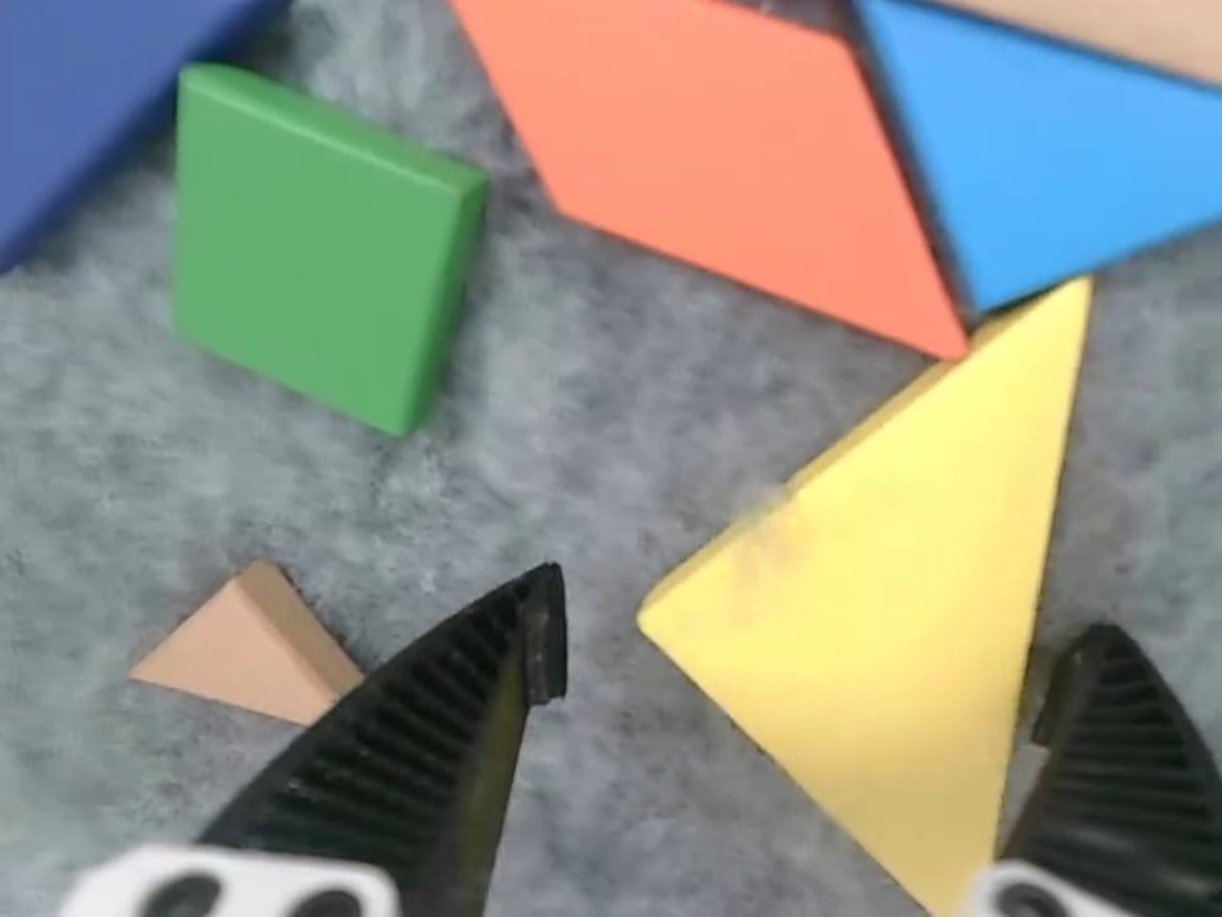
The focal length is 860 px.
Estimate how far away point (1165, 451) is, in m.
0.10
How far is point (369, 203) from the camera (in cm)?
10.2
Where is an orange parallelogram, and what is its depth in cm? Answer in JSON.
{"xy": [707, 155], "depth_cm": 9.3}
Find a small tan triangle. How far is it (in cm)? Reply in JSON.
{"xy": [251, 652], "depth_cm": 14.0}
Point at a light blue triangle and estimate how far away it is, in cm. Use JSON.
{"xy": [1032, 155], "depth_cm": 8.6}
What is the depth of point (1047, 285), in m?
0.09
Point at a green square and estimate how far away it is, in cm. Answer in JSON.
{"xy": [316, 237], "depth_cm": 10.6}
